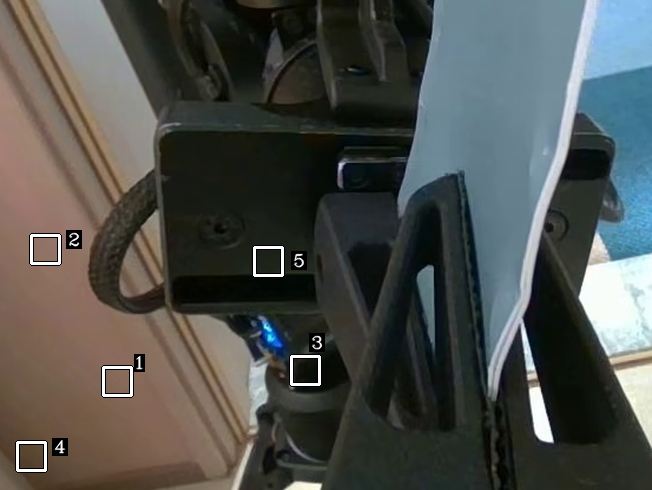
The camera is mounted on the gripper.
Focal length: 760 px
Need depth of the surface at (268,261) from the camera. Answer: approximately 8 in
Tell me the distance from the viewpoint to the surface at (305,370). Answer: approximately 20 in
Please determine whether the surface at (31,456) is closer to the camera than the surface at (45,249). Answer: no
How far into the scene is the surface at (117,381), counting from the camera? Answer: approximately 45 in
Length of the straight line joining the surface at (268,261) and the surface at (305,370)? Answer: approximately 13 in
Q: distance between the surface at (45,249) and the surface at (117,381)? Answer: approximately 10 in
